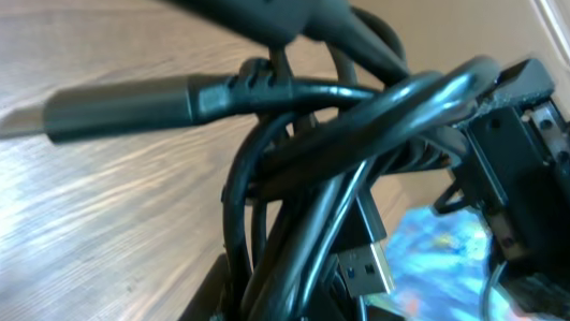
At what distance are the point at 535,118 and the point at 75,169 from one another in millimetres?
445

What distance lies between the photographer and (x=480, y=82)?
3.00 inches

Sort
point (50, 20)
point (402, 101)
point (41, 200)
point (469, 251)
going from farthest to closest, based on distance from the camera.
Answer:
point (469, 251)
point (50, 20)
point (41, 200)
point (402, 101)

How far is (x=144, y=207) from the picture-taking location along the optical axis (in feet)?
1.487

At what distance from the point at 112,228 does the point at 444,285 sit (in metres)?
0.962

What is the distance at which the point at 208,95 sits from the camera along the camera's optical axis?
0.209 feet

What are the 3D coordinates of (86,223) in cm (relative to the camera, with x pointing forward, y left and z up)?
(39.9, 23.3, -7.4)

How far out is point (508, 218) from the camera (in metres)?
0.211

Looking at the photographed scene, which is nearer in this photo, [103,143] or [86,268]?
[86,268]

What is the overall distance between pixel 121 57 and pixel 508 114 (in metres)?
0.485

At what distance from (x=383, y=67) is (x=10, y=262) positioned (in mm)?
414

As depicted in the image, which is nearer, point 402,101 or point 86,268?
point 402,101

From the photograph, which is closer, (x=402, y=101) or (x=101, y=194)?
(x=402, y=101)

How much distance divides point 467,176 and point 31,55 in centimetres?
48.5

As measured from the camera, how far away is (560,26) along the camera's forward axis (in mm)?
677

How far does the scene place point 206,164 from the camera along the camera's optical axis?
54.3cm

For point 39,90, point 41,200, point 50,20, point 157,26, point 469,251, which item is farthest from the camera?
point 469,251

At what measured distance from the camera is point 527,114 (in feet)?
0.665

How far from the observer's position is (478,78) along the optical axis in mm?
76

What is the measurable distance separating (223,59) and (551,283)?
0.579 meters

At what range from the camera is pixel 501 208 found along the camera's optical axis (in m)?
0.210

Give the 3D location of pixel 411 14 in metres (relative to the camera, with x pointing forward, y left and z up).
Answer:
(0.805, -0.292, 0.338)

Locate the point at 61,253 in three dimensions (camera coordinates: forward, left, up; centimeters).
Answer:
(37.2, 24.5, -10.2)
